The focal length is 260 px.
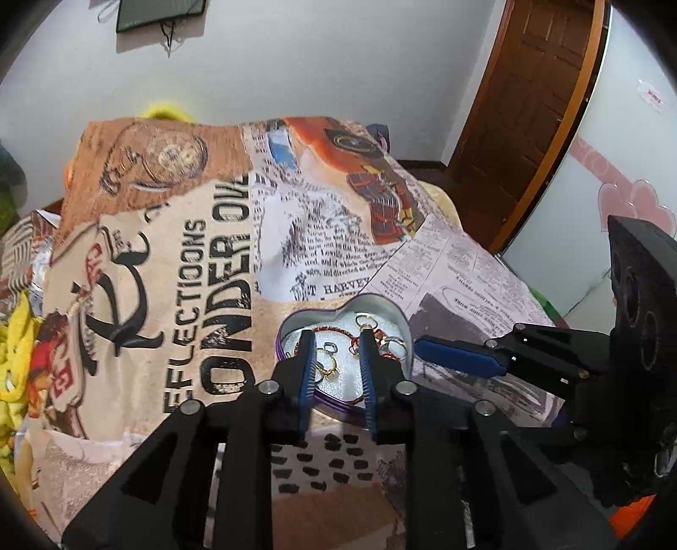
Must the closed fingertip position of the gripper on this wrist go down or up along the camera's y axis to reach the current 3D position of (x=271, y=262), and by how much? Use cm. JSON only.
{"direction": "up", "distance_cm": 4.4}

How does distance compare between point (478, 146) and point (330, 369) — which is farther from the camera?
point (478, 146)

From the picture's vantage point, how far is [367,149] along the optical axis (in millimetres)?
586

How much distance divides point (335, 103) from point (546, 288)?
1.47m

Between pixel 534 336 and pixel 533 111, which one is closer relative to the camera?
pixel 534 336

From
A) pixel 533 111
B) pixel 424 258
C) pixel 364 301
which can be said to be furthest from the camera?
pixel 533 111

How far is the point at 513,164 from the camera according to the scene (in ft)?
4.63

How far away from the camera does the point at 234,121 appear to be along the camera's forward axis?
1.06 m

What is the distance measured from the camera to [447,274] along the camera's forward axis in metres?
0.28

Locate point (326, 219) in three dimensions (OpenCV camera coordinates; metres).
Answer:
(-0.015, -0.063, 0.304)

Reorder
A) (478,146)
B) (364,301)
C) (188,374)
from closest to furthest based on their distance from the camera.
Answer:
(188,374)
(364,301)
(478,146)

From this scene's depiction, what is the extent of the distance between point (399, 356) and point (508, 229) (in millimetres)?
1207

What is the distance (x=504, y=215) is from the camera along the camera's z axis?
1586 mm

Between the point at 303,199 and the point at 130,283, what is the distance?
210mm

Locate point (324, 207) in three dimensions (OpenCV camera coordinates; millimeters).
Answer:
(-18, -81, 313)

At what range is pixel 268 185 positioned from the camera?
0.994 feet

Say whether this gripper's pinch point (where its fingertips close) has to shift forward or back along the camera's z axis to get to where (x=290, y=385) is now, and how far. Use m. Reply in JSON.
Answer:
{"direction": "back", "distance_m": 0.047}

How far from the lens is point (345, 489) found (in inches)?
4.79

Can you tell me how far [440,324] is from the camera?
23.2 cm

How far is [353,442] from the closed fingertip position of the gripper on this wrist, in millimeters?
86

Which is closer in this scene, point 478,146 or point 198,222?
point 198,222

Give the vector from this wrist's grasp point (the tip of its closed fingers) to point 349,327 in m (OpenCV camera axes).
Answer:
(0.008, 0.007, 0.066)

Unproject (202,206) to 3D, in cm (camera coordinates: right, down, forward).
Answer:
(-14.7, -7.1, 24.8)

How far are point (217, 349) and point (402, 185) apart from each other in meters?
0.43

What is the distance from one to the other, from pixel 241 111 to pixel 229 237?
1.17 metres

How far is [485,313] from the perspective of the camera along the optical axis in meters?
0.25

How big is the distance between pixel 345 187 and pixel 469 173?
1818mm
